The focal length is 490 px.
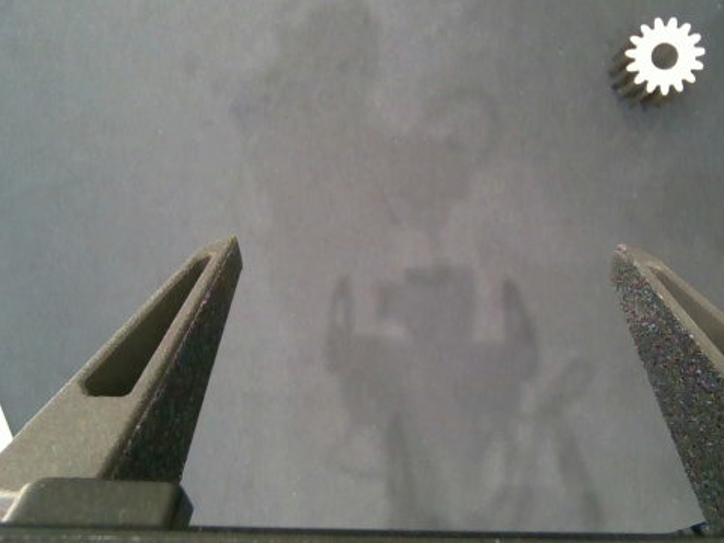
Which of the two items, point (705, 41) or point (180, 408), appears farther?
point (705, 41)

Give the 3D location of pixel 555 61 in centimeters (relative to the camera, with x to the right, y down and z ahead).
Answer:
(11.9, -12.9, 29.4)

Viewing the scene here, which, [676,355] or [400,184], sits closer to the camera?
[676,355]

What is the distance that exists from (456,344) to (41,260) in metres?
0.28

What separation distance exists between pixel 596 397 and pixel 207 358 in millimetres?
271

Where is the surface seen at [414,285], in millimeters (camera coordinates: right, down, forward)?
(33, 9, 309)

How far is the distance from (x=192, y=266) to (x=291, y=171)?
21.1cm

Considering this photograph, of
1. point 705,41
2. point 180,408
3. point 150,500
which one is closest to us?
point 150,500

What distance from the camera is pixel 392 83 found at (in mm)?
305

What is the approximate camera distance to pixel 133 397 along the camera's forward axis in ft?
0.25

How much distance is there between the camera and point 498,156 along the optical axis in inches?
11.81

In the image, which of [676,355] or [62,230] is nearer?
[676,355]

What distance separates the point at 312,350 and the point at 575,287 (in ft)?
0.56

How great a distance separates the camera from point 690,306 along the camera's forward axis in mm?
99

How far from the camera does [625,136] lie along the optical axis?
291 millimetres

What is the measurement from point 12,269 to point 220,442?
18.2 cm

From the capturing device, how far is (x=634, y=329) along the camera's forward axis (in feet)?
0.37

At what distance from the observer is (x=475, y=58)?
0.30m

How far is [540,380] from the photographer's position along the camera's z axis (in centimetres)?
30.1

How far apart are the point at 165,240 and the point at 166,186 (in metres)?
0.04

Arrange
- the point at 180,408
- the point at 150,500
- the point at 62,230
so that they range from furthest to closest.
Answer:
1. the point at 62,230
2. the point at 180,408
3. the point at 150,500

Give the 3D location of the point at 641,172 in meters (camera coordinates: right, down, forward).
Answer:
(0.172, -0.061, 0.291)

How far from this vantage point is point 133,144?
0.32 metres
